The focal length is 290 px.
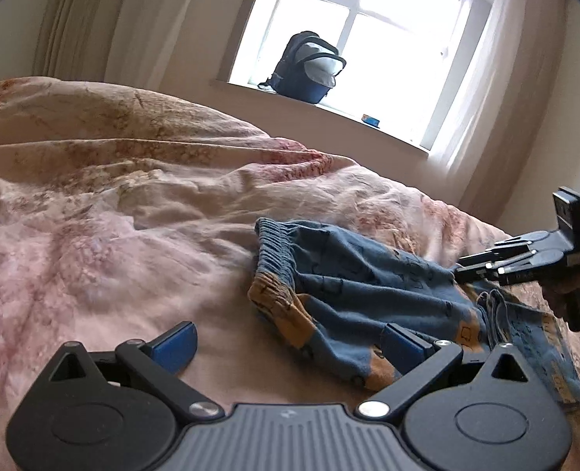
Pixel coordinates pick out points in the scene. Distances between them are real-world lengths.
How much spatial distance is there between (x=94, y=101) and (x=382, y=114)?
2207 millimetres

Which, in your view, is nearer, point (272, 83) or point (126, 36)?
point (126, 36)

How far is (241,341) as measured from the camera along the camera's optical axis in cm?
15.1

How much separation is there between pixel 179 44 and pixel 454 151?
1.661m

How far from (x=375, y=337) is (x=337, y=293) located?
38 mm

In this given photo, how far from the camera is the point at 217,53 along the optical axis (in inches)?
52.05

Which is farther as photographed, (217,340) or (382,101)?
(382,101)

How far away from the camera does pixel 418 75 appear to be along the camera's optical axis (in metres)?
1.946

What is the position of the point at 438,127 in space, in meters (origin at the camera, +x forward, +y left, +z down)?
(1.876, -1.107, -0.830)

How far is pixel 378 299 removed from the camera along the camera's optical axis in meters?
0.196

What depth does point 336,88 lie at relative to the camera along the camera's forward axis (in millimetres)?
2034

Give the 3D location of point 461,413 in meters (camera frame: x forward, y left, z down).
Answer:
(0.047, -0.038, 0.039)

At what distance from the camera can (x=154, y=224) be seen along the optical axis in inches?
8.34

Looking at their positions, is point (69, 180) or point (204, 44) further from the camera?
point (204, 44)

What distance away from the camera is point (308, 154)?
39.1 cm

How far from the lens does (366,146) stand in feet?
5.160

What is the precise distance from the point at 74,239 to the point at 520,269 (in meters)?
0.388

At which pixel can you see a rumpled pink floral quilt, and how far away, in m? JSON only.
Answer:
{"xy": [110, 218], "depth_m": 0.191}
